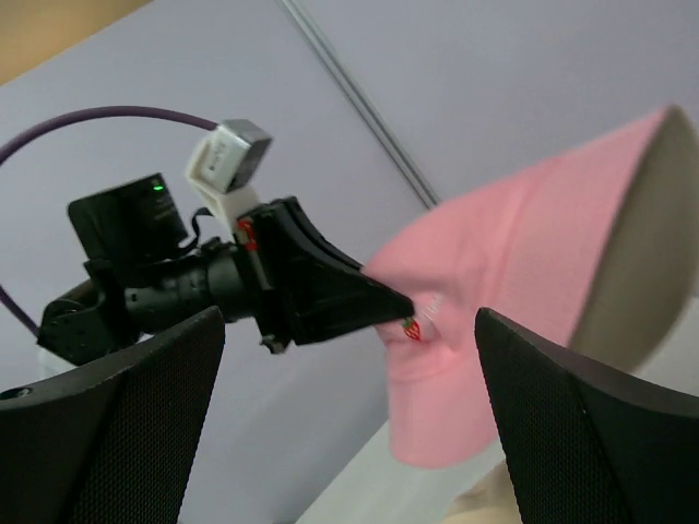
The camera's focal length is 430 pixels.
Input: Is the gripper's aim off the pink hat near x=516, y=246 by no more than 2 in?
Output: no
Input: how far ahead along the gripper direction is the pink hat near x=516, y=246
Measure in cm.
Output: Approximately 7.5 cm.
